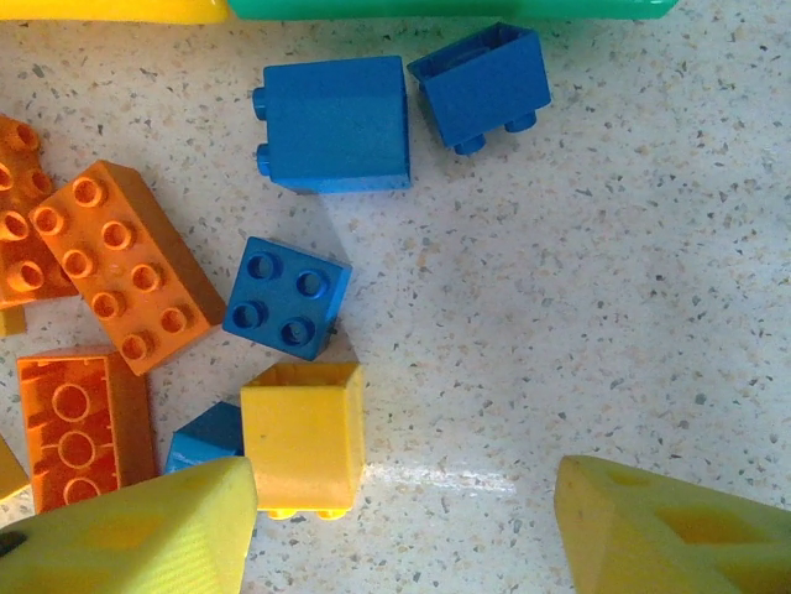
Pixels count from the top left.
(1) A cursor meant for the yellow brick near column 300, row 408 was placed on the blue brick near column 485, row 83 by mistake. Which direction, as seen in this photo, corrects it: right or left?
Solution: Left
(2) If I drag the yellow brick near column 300, row 408 straight away from the blue brick near column 485, row 83, which way does it move in the image, left or right?
Solution: Left
